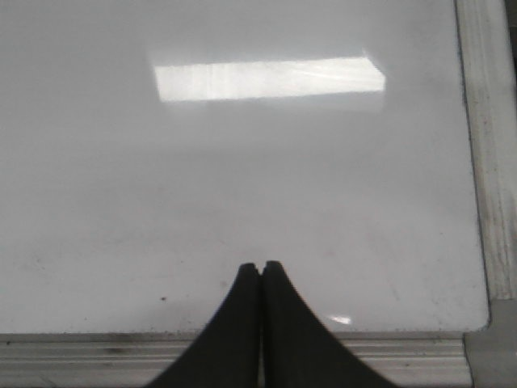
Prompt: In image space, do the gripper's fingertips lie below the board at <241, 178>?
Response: Yes.

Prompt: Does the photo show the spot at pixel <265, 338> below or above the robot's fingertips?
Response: The spot at pixel <265, 338> appears below the robot's fingertips in the photo.

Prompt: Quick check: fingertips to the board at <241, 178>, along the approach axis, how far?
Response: Only counting the approach direction, the board at <241, 178> is forward of the fingertip plane by 5.2 centimetres.

